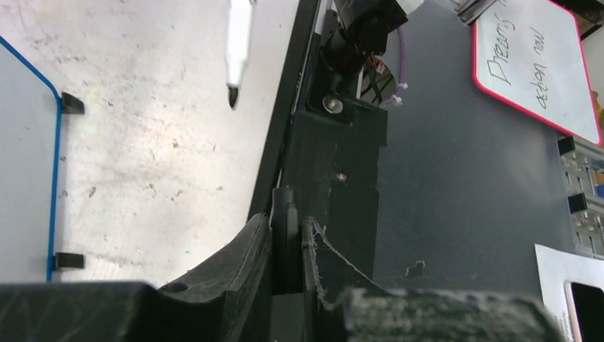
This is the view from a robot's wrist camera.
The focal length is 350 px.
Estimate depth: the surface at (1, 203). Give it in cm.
24.3
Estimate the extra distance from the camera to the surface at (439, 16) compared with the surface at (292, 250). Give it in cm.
55.1
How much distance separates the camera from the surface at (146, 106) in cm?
39.1
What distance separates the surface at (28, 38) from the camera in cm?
37.3
